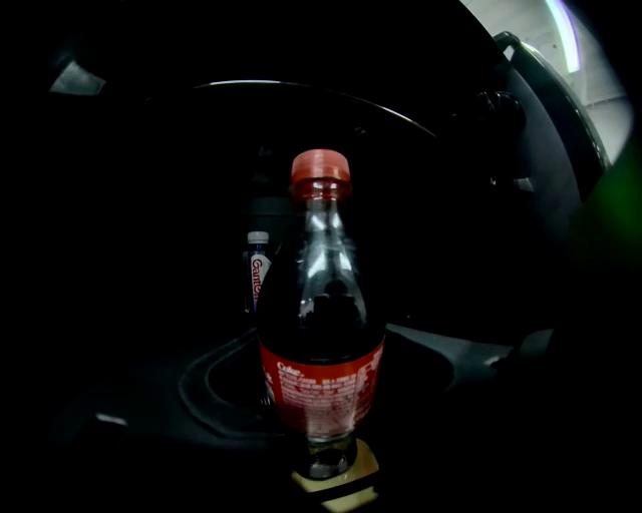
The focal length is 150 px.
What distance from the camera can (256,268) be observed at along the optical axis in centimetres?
19.7

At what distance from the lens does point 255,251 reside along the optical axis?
0.661ft

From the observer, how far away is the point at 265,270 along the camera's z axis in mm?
200

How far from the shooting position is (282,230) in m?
0.242

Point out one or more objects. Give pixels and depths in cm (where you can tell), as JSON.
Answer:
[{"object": "soda bottle", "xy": [322, 341]}, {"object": "small white-capped bottle", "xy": [257, 270], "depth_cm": 19.8}]

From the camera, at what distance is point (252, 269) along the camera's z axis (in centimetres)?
19.7

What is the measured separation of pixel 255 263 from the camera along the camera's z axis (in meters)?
0.197
